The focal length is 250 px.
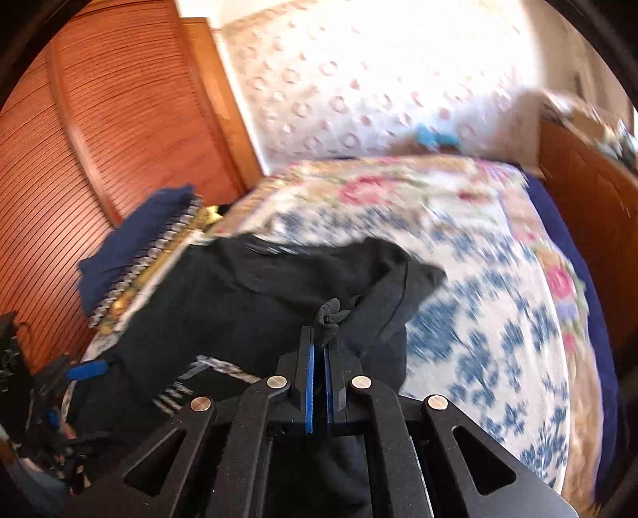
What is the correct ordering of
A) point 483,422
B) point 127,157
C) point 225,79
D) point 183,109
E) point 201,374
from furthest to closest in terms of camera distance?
point 225,79 → point 183,109 → point 127,157 → point 201,374 → point 483,422

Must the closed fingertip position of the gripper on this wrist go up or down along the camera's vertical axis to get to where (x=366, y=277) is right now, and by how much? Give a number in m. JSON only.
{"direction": "up", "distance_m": 0.030}

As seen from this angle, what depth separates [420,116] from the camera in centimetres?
146.6

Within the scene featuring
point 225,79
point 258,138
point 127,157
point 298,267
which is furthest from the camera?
point 258,138

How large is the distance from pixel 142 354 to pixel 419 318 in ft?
1.026

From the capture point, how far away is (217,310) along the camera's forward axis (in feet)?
0.873

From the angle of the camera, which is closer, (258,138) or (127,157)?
(127,157)

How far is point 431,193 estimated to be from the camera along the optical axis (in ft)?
2.745

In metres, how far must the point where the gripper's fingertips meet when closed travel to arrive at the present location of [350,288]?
0.112

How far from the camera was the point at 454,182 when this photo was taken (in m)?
0.869

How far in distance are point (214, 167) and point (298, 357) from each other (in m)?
1.281

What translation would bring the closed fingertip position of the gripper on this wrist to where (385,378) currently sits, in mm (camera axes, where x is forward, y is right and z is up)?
(24, 45, -38)

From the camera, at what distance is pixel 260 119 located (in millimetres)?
1881

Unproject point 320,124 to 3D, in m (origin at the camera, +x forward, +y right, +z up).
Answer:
(1.781, 0.018, 1.221)

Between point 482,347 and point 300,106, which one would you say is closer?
point 482,347

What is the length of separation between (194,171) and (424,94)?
1622mm

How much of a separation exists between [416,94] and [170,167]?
1679 mm

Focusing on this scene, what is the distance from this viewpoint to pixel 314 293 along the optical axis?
250mm

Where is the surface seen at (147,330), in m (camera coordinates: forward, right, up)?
(0.248, -0.216, -0.074)

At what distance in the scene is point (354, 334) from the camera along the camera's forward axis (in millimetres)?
139

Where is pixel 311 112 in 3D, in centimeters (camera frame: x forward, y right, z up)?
(172.2, -6.2, 131.2)

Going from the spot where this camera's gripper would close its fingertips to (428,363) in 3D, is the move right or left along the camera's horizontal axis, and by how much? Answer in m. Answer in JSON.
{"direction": "right", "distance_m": 0.085}

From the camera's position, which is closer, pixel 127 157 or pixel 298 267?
pixel 298 267

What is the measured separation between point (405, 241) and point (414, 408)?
0.237 metres

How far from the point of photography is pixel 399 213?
0.510 metres

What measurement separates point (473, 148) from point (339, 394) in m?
2.049

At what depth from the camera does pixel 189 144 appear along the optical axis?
93.2 centimetres
